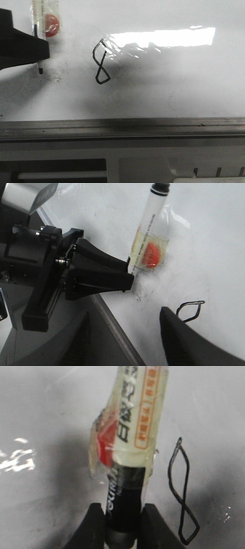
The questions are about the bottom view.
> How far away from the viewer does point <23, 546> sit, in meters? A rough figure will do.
0.12 m
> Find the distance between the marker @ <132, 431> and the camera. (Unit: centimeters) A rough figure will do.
10 cm
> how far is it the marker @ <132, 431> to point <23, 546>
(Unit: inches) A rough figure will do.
3 in
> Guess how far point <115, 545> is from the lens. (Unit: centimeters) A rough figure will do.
11 cm
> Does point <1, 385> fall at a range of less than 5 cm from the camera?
No
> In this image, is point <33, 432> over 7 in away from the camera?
No
